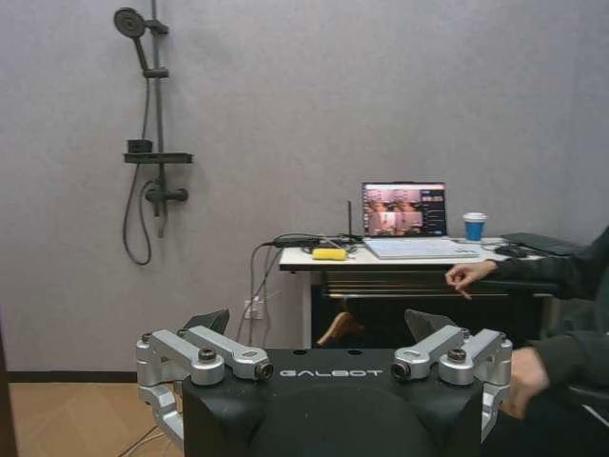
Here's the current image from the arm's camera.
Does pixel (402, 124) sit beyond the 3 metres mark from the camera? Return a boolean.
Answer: false
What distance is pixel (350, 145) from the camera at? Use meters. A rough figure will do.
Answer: 1.7 metres
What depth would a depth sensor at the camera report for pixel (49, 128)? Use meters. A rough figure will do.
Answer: 1.7 metres
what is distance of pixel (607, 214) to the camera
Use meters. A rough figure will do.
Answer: 1.4 metres
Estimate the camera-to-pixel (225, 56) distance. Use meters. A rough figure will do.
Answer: 1.6 metres
